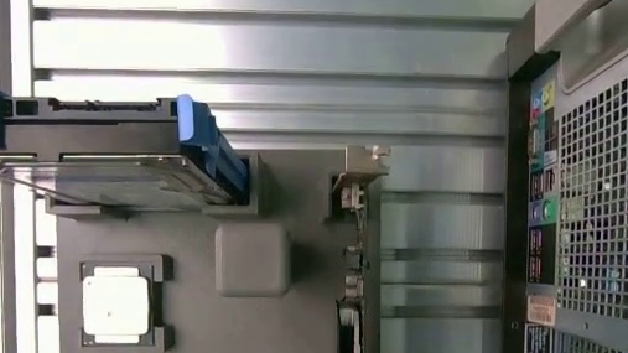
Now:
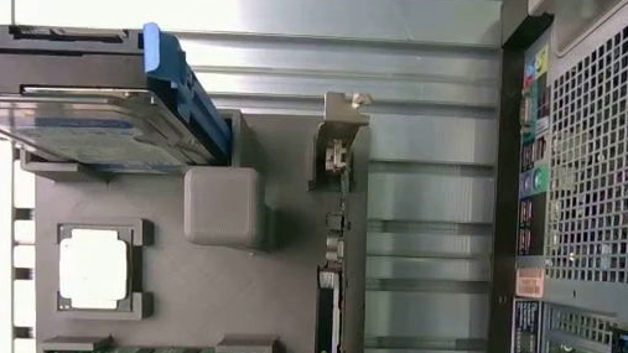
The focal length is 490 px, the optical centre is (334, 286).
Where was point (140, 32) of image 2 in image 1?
[173, 101]
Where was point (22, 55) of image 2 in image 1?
[61, 125]
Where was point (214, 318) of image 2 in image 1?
[234, 349]
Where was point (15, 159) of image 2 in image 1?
[36, 199]
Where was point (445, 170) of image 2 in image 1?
[455, 199]
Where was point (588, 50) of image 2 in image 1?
[596, 91]
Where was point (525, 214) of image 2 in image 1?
[535, 243]
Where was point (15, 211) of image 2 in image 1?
[37, 248]
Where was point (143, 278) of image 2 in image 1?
[163, 312]
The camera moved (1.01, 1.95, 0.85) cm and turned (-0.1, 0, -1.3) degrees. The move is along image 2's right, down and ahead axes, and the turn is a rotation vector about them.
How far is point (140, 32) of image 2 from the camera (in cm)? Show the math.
Same point in image 1: (173, 101)
Lens distortion: small
With the camera's turn undone = (173, 101) rotated by (0.1, 0, 1.3) degrees = (177, 96)
Disparity in y = 96 - 32 = 64 px
Pixels from centre = 96 - 286 = -190 px
Depth = (focal length × move down - pixels from centre × move ahead) / disparity = (490 × 1.95 - (-190) × 0.85) / 64 = (955.5 - (-161.5)) / 64 = 1117 / 64 = 17.5 cm
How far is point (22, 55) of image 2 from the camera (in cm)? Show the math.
Same point in image 1: (61, 125)
Lens distortion: small
With the camera's turn undone = (61, 125) rotated by (0.1, 0, 1.3) degrees = (65, 118)
Disparity in y = 118 - 55 = 63 px
Pixels from centre = 118 - 286 = -168 px
Depth = (focal length × move down - pixels from centre × move ahead) / disparity = (490 × 1.95 - (-168) × 0.85) / 63 = (955.5 - (-142.8)) / 63 = 1098.3 / 63 = 17.4 cm
